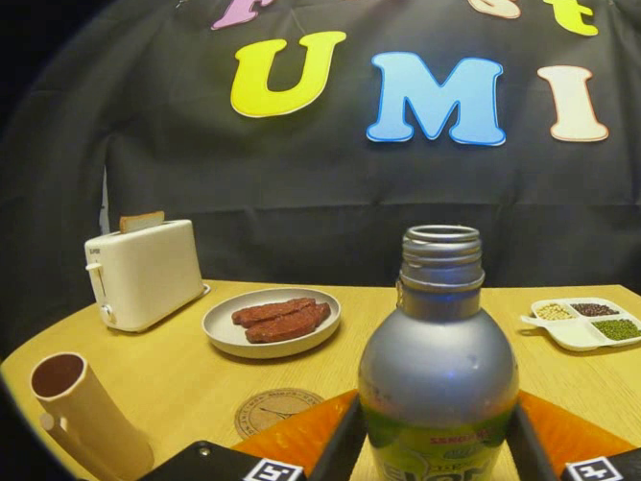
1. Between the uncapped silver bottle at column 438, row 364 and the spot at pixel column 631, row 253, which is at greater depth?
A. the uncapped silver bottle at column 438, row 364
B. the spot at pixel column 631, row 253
B
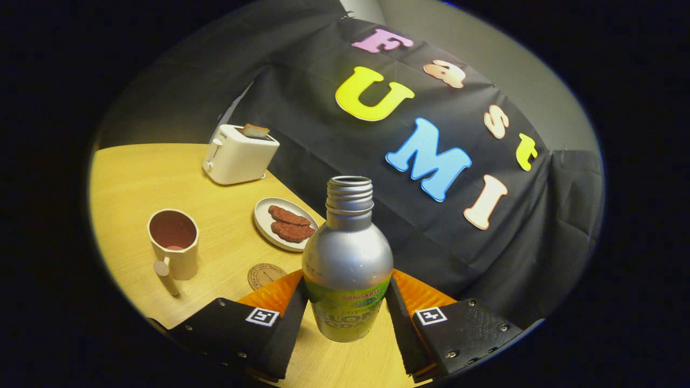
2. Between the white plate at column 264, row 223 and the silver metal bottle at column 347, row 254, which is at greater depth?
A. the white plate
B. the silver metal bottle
A
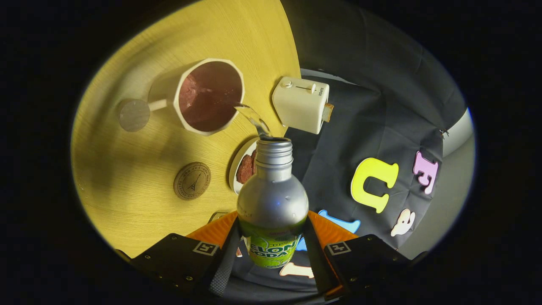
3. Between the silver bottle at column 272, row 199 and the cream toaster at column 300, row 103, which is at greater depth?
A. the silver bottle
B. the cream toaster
B
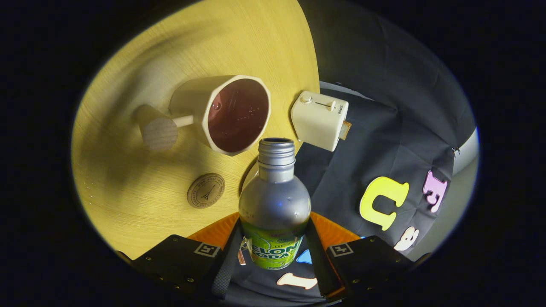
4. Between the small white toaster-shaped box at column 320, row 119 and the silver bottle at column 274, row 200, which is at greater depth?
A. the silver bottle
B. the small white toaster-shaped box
B
